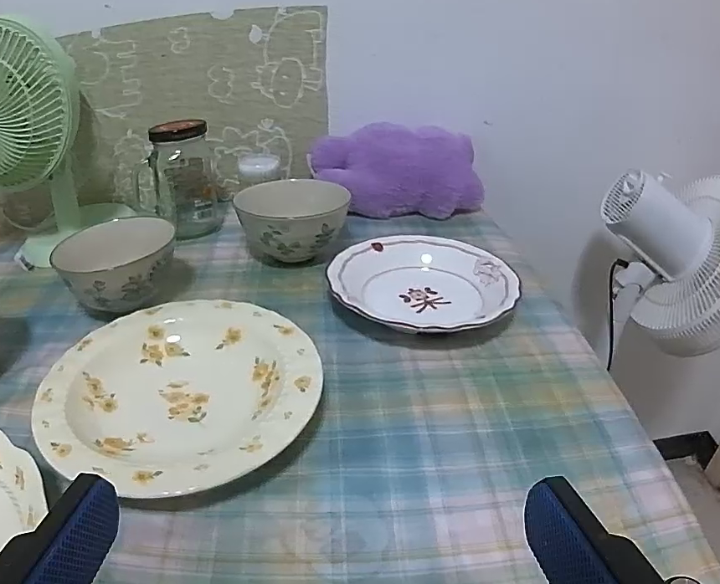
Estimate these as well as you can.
the depth at the surface at (x=586, y=563)? Measure in millimetres. Just the number. -> 78
Guess how far the surface at (x=409, y=470) is from the lens. Measure in millimetres. Just the number. -> 310
Camera distance of the surface at (x=225, y=33)? Measure in millimetres. Just the number. -> 621
Report the depth value at the surface at (x=223, y=48). Measure in millimetres. Just the number. -> 631
Depth estimate for the surface at (x=196, y=253), please. Measure in millimetres. Just the number. -> 578
Based on this photo, what's the distance between the surface at (x=586, y=563) and the surface at (x=223, y=48)? Measure in millimetres. Just the number. -> 707
